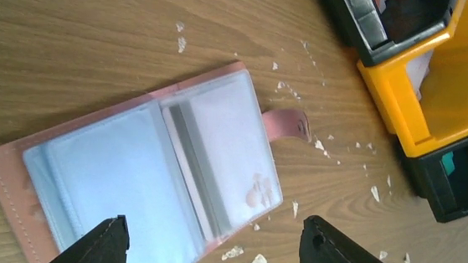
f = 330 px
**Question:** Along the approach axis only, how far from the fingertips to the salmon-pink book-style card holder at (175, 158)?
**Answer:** 8.2cm

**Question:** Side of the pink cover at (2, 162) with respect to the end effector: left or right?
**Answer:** left

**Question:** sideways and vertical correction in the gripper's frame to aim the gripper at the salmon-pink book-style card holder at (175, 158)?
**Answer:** left: 2.0cm, down: 2.5cm

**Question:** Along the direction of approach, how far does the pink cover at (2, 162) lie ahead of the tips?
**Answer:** 4.6cm

